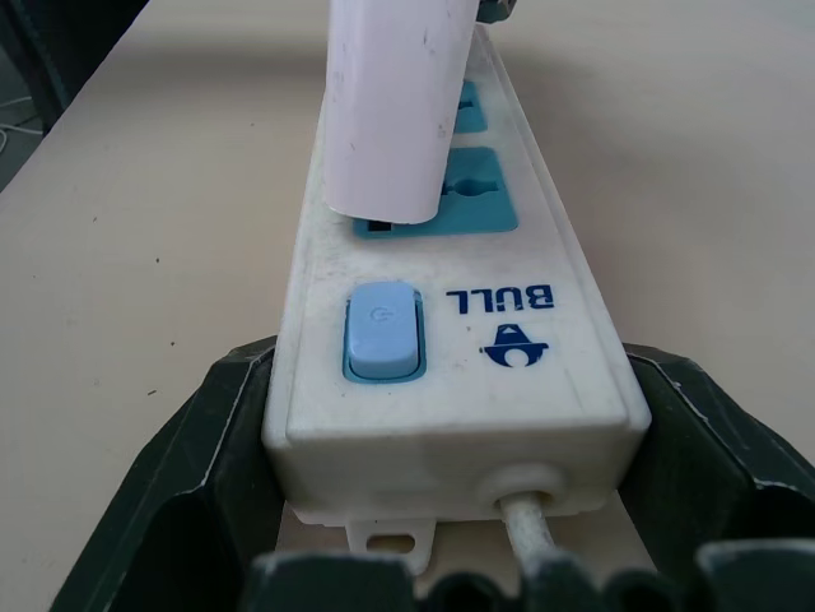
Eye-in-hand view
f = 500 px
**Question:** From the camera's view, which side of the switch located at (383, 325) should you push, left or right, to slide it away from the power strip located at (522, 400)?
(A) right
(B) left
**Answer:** (A) right

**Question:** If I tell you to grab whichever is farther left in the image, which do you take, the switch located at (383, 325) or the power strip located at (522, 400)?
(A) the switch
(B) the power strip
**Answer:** (A) the switch

